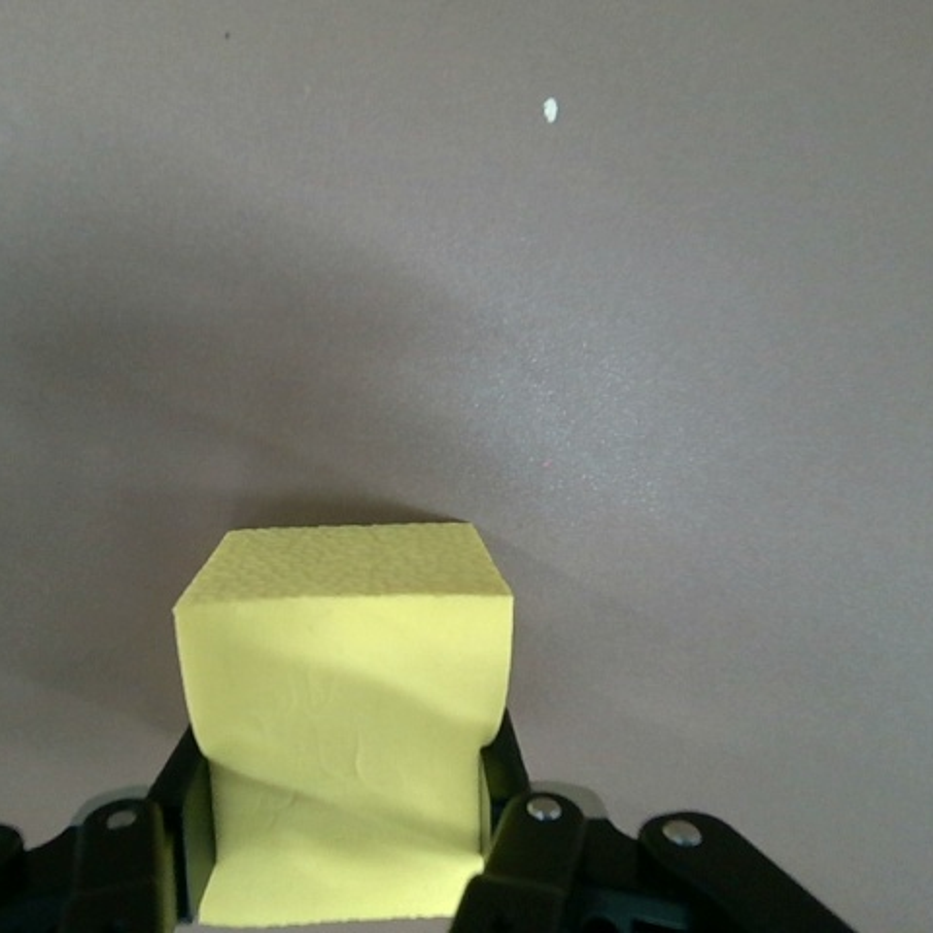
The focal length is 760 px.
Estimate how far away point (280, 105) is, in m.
0.17
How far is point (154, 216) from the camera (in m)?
0.17
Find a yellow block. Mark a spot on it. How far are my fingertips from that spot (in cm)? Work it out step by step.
Where the fingertips would meet: pixel (351, 743), depth ~ 16.4 cm
Yellow block: pixel (346, 650), depth ~ 13.0 cm
Forward = object depth - fingertip depth = 13.0 - 16.4 = -3.4 cm
Right of the fingertips ~ 0.1 cm
Down from the fingertips ~ -2.9 cm
Straight-line distance = sqrt(forward**2 + right**2 + down**2) = sqrt((-3.4)**2 + 0.1**2 + (-2.9)**2) = 4.5 cm
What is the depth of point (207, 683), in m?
0.13
